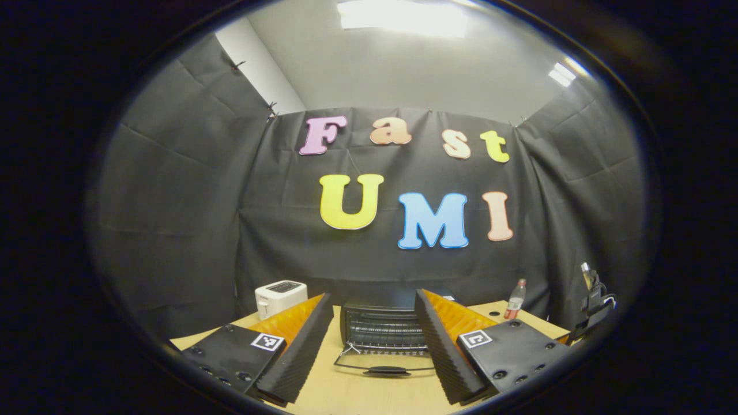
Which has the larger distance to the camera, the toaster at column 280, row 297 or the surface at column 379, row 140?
I'd go with the surface at column 379, row 140.
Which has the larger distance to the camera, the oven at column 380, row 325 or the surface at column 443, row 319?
I'd go with the oven at column 380, row 325.
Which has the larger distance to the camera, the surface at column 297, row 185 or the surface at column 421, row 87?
I'd go with the surface at column 421, row 87.
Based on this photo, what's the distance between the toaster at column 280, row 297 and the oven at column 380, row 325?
~372 millimeters
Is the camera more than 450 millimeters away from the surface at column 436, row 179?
Yep
